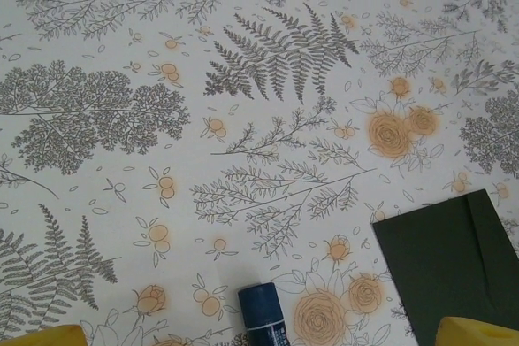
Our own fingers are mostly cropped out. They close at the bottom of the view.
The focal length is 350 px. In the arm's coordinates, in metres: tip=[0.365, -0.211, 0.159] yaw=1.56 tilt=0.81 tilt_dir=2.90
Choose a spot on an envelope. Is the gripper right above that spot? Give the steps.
Envelope: pixel (453, 261)
Spot straight below the gripper: (207, 334)
Error right in the picture ≈ 0.197 m
Error up in the picture ≈ 0.054 m
Picture right, in the arm's axes = (cos(yaw), sin(yaw)) = (cos(1.56), sin(1.56)) = (0.011, 1.000)
Picture up, in the arm's axes = (-sin(yaw), cos(yaw)) = (-1.000, 0.011)
Move = error right * picture right + error up * picture up = 0.197 * (0.011, 1.000) + 0.054 * (-1.000, 0.011) = (-0.052, 0.198) m
New position = tip + move = (0.365, -0.211) + (-0.052, 0.198) = (0.313, -0.013) m
Distance to move = sqrt((-0.052)^2 + 0.198^2) = 0.205 m
Lined up (within 0.02 m)? 0.205 >= 0.02, so no
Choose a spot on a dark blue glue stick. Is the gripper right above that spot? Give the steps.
Dark blue glue stick: pixel (262, 313)
Spot straight below the gripper: (207, 334)
Error right in the picture ≈ 0.031 m
Error up in the picture ≈ 0.012 m
Picture right, in the arm's axes = (cos(yaw), sin(yaw)) = (cos(1.56), sin(1.56)) = (0.011, 1.000)
Picture up, in the arm's axes = (-sin(yaw), cos(yaw)) = (-1.000, 0.011)
Move = error right * picture right + error up * picture up = 0.031 * (0.011, 1.000) + 0.012 * (-1.000, 0.011) = (-0.012, 0.031) m
New position = tip + move = (0.365, -0.211) + (-0.012, 0.031) = (0.353, -0.180) m
Distance to move = sqrt((-0.012)^2 + 0.031^2) = 0.033 m
Lined up (within 0.02 m)? 0.033 >= 0.02, so no
